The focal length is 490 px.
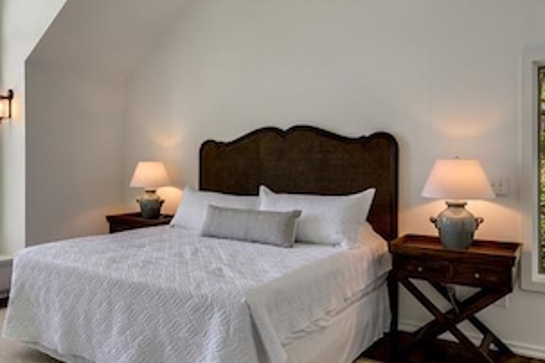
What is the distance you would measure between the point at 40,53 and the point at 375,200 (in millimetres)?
3186

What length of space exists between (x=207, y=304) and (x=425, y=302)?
165 cm

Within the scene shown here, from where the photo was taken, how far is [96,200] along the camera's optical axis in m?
4.98

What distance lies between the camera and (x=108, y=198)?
202 inches

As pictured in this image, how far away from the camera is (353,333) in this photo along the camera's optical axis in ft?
10.4

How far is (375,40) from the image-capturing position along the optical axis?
3.86 metres

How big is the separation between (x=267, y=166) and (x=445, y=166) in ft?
5.00

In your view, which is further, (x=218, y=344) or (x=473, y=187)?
(x=473, y=187)

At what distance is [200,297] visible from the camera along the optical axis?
87.1 inches

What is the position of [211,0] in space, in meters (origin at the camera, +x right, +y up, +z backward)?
(-0.61, 1.74, -4.64)

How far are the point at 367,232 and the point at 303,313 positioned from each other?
1.29m

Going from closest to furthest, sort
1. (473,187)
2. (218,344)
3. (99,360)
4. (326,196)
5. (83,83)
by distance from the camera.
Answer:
1. (218,344)
2. (99,360)
3. (473,187)
4. (326,196)
5. (83,83)

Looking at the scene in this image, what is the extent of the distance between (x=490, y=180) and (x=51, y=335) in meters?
2.96

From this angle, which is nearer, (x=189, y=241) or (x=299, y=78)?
(x=189, y=241)

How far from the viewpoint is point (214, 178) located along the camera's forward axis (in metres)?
4.58

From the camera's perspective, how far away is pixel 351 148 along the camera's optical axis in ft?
12.9

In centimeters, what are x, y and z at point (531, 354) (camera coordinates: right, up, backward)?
(161, -110, -344)

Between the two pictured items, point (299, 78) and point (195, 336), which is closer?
point (195, 336)

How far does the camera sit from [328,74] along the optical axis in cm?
406

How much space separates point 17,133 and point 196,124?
1.72m

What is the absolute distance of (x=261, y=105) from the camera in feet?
14.4

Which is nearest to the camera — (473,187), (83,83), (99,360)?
(99,360)

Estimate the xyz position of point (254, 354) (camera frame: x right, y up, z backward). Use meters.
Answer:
(-0.09, -0.73, -2.10)
